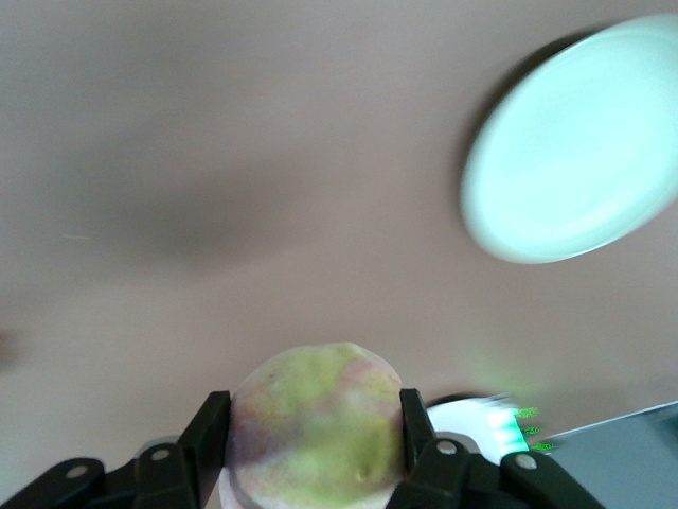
[request] Give me the range from the camera to the pale green plate at column 577, row 159. Answer in a sentence.
[reply] The camera is 38.9 centimeters from the pale green plate at column 577, row 159.
[request] Which is further into the scene, pixel column 14, row 187 or pixel column 178, row 402? Answer in a sentence.
[reply] Pixel column 178, row 402 is the more distant one.
[request] From the camera's point of view, which is nearer: pixel column 404, row 229 or pixel column 360, row 125? Answer in a sentence.
[reply] The closer one is pixel column 360, row 125.
[request] Ranking pixel column 531, row 302 and pixel column 616, row 95 by distance from the camera, which comes out farther? Answer in a sentence.
[reply] Pixel column 531, row 302 is the more distant one.
[request] What's the z-distance of pixel column 104, row 161 from the camera? Answer in a sentence.
[reply] The camera is 33.4 centimeters from pixel column 104, row 161.
[request] Now find how far pixel column 360, row 125 is from the pale green plate at column 577, row 159. Tell me briefly.
[reply] Estimated: 21.5 centimeters.
